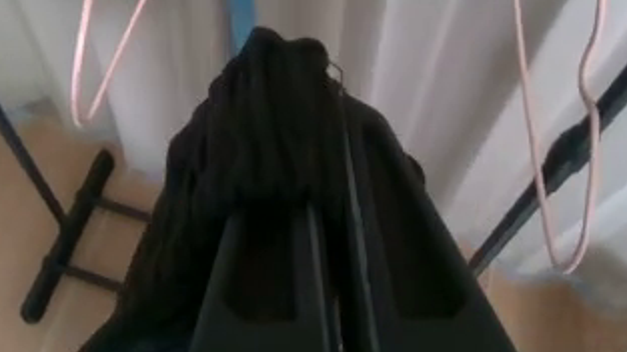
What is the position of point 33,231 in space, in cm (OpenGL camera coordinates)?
(-61.7, -12.1, -140.8)

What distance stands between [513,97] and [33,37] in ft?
2.76

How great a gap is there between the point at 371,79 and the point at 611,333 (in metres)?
0.85

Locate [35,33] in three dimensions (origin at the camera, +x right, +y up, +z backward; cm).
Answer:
(-50.4, 26.0, -114.2)

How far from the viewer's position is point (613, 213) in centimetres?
111.2

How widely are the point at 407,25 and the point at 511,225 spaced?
283 millimetres

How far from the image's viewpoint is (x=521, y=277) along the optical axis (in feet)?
4.71

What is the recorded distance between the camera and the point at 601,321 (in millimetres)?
1406

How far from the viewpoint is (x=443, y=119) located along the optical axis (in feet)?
3.47

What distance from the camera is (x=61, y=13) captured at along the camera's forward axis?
3.479 ft

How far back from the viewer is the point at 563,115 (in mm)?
932

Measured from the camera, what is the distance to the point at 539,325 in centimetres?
139.2

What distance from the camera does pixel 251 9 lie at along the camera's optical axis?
887 millimetres

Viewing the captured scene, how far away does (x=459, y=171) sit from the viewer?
43.15 inches

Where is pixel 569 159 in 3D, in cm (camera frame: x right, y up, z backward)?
(23.5, 1.6, -61.2)

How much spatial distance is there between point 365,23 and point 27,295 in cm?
94.0
